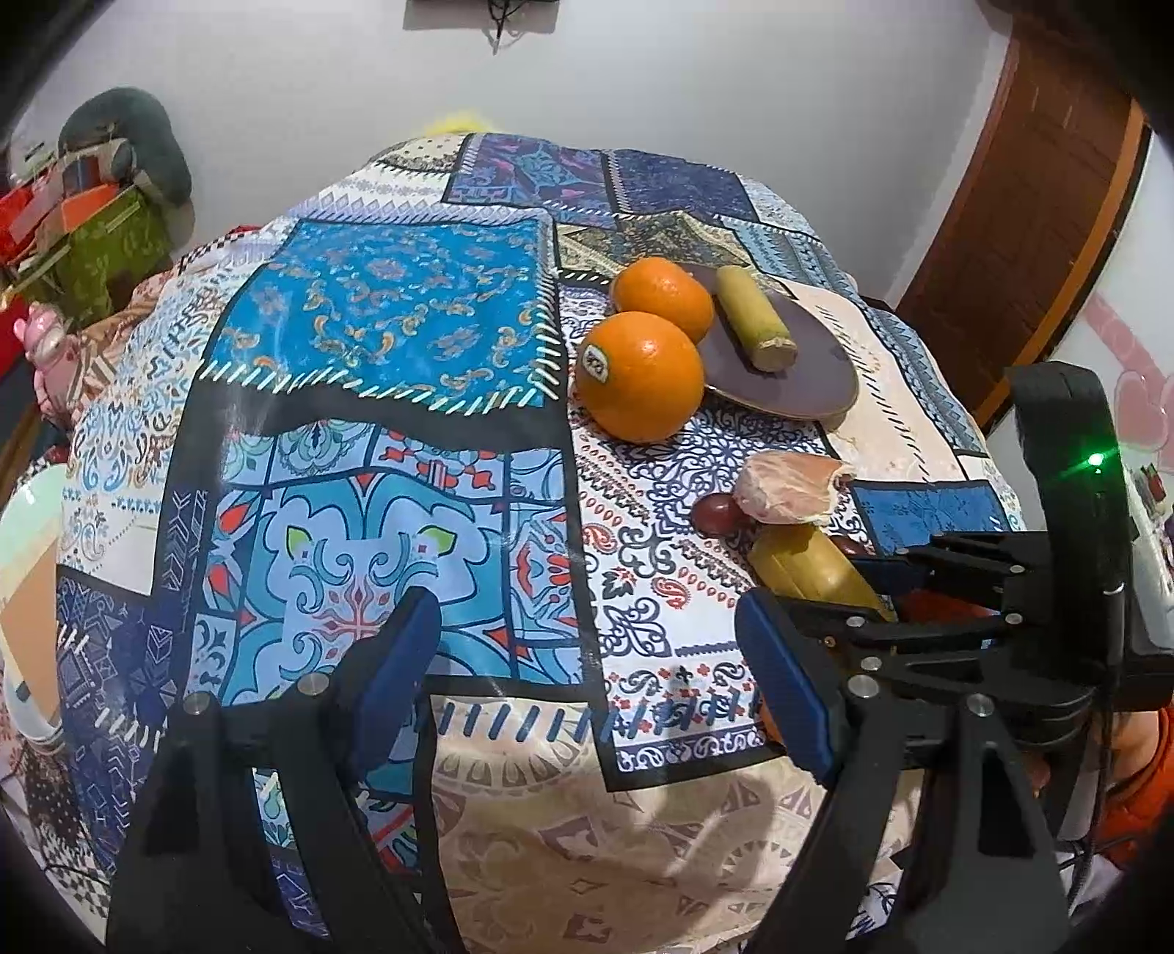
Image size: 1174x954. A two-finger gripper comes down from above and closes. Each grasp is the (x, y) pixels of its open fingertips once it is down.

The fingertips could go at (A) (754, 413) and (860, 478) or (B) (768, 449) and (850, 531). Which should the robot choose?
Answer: B

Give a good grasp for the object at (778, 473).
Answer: [[741, 459], [834, 533]]

